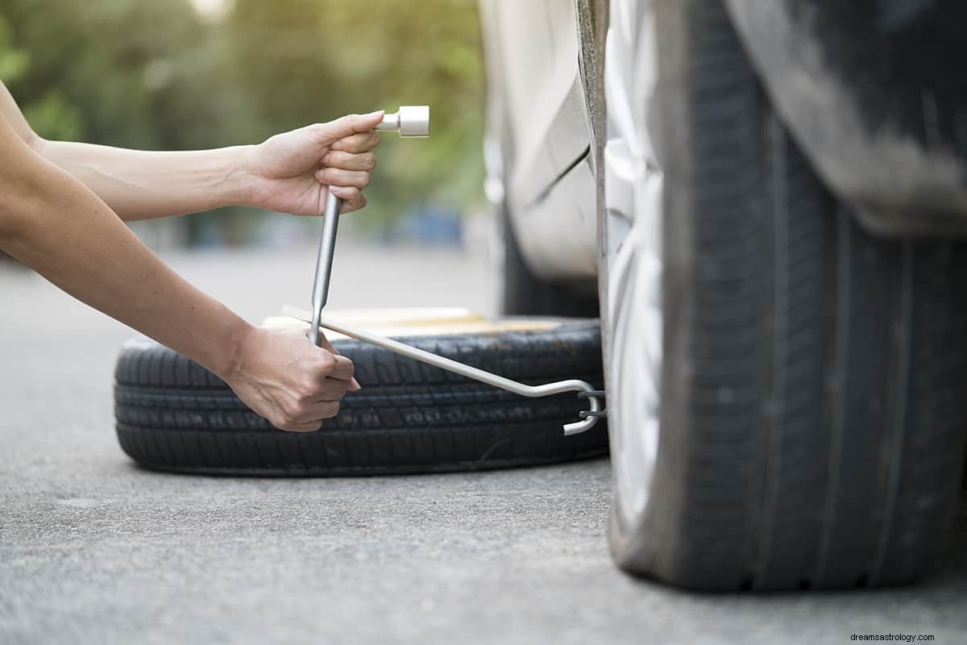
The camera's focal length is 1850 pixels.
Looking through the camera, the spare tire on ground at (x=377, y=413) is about 1.98 metres away.
